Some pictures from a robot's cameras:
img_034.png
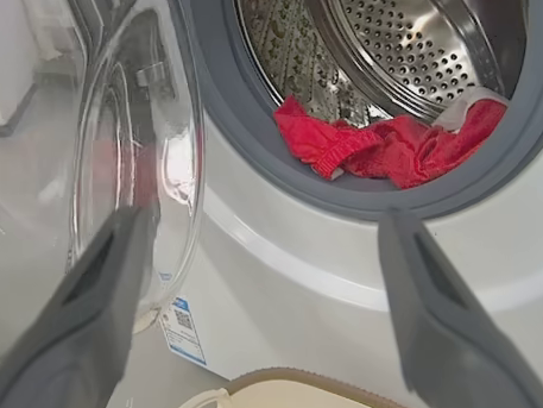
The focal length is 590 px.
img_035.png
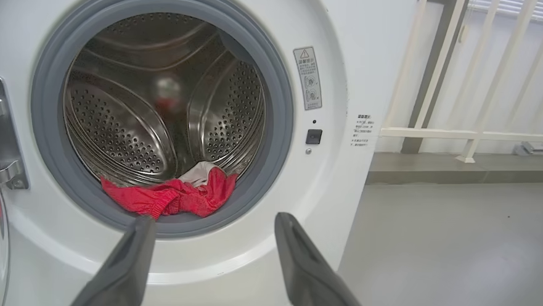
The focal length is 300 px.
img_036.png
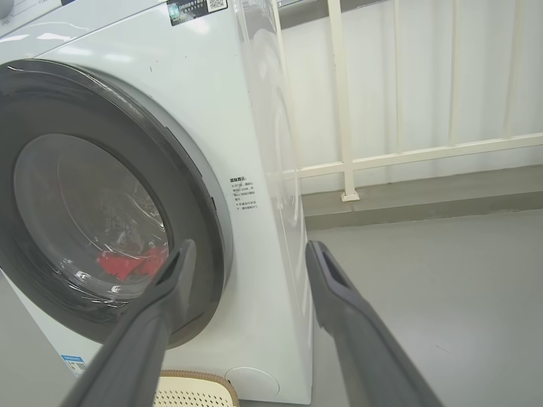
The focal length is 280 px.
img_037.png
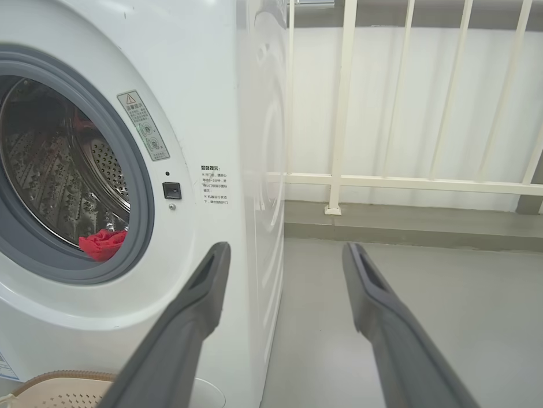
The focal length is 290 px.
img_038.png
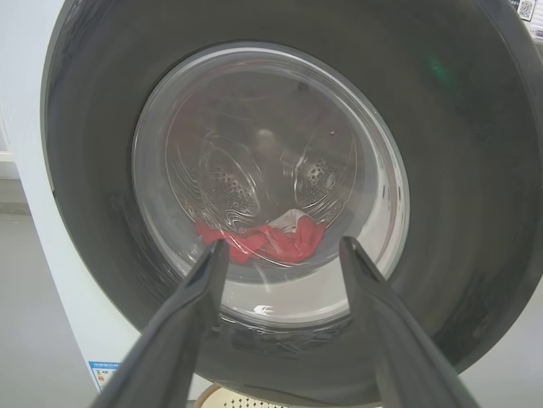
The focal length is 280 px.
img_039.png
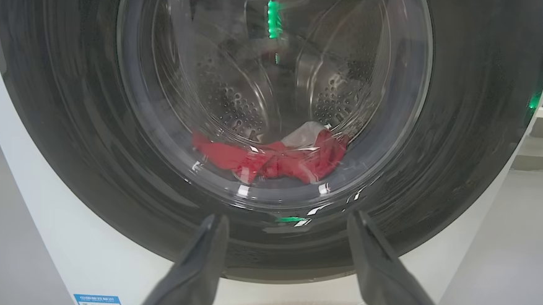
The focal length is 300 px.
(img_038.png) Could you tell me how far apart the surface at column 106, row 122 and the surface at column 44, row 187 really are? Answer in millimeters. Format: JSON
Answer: {"estimate_mm": 128}
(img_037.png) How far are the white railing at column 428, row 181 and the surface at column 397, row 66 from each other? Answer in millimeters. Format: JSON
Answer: {"estimate_mm": 497}
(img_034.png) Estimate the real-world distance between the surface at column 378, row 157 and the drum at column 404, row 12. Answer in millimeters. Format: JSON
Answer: {"estimate_mm": 357}
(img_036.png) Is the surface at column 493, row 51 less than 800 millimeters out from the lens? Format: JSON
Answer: {"estimate": false}
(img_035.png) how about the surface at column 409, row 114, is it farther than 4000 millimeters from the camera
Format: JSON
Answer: {"estimate": false}
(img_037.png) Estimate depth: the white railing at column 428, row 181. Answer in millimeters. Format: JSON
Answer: {"estimate_mm": 1243}
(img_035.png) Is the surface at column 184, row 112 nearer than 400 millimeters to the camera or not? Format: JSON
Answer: {"estimate": false}
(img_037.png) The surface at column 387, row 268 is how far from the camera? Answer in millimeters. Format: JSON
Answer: {"estimate_mm": 1030}
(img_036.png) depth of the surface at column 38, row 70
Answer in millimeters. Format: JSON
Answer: {"estimate_mm": 299}
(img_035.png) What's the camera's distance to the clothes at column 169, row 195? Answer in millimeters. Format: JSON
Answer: {"estimate_mm": 464}
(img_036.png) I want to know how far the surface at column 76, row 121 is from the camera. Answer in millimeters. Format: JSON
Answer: {"estimate_mm": 336}
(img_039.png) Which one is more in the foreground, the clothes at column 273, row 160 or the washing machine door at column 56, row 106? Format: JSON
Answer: {"estimate": "washing machine door"}
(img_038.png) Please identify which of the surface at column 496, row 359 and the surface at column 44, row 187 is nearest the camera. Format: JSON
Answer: {"estimate": "surface at column 44, row 187"}
